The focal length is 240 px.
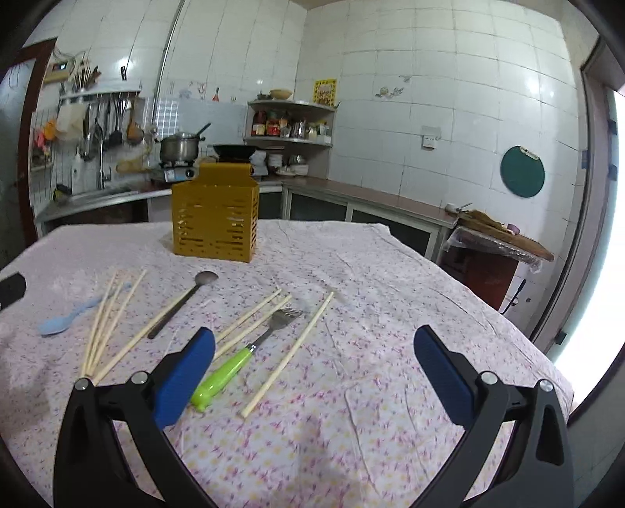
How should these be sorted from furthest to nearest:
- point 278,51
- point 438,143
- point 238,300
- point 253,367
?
point 278,51
point 438,143
point 238,300
point 253,367

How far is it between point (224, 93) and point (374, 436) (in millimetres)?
2115

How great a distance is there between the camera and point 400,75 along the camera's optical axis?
1376mm

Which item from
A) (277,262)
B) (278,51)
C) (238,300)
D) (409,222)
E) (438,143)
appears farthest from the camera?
(278,51)

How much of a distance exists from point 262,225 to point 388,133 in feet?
4.873

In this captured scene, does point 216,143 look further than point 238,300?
Yes

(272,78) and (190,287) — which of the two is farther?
(272,78)

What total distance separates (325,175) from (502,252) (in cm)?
156.4

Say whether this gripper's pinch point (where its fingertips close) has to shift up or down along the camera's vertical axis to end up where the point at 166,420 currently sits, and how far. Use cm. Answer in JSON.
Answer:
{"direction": "down", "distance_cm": 1.8}

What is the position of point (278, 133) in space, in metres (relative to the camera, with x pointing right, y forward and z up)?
(-0.285, 1.779, 1.014)

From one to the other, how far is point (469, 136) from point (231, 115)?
1.815 m

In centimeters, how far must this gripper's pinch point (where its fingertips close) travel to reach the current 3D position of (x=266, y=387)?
10.6

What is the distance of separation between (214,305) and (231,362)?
0.109 m

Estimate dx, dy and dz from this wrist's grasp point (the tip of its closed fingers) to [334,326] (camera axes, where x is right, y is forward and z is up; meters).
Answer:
(0.026, 0.158, -0.049)

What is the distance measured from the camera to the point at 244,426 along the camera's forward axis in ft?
0.490

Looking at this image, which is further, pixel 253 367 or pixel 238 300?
pixel 238 300

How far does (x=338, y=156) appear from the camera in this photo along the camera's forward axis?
6.317 ft

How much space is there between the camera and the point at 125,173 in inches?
45.27

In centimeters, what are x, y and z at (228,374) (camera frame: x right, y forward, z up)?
(-7.6, 18.9, -10.6)

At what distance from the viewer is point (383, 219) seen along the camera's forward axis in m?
1.239

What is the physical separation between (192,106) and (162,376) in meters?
1.920

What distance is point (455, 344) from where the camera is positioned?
0.259 meters

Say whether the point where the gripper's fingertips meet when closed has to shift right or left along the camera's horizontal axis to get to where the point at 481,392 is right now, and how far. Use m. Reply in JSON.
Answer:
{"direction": "right", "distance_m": 0.053}

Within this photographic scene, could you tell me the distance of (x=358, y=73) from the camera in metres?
1.574

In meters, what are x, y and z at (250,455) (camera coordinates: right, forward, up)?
(-0.046, 0.126, -0.145)

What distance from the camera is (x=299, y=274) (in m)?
0.396

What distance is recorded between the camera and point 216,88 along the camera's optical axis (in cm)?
143.1
